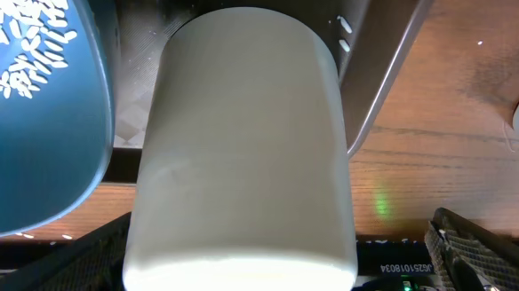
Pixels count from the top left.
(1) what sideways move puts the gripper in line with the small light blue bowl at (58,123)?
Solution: left 87 mm
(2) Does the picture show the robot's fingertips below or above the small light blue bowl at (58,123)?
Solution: below
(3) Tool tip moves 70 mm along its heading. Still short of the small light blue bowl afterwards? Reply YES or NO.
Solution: NO
